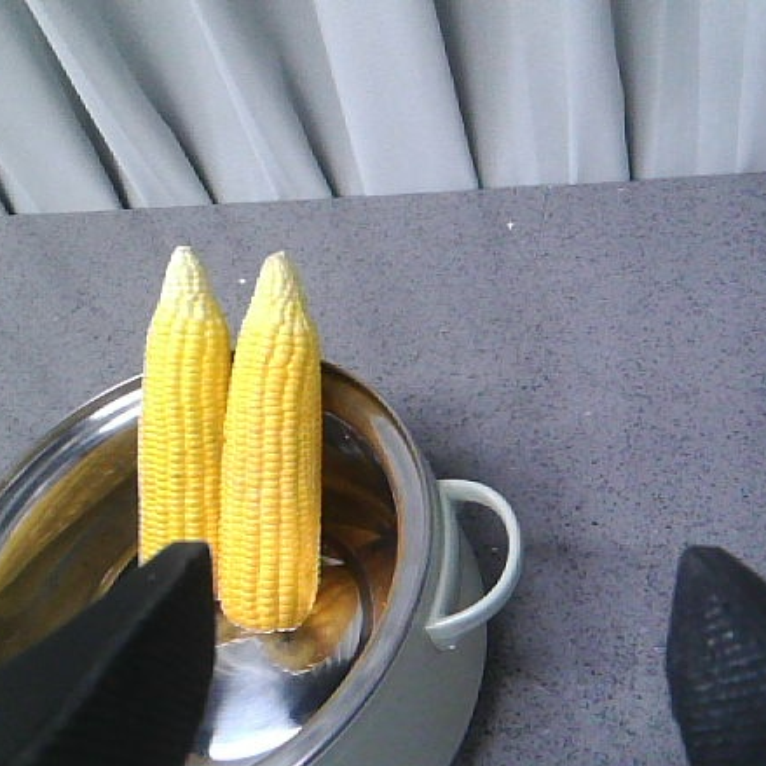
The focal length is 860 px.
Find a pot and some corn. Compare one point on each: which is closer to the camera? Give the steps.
Pot: at (332, 731), depth ≈ 32.0 cm
Corn: at (273, 414), depth ≈ 39.8 cm
Compare the depths: 32.0 < 39.8
Closer: pot
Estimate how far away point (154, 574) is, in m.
0.101
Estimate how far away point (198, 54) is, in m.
0.681
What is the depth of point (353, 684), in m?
0.331
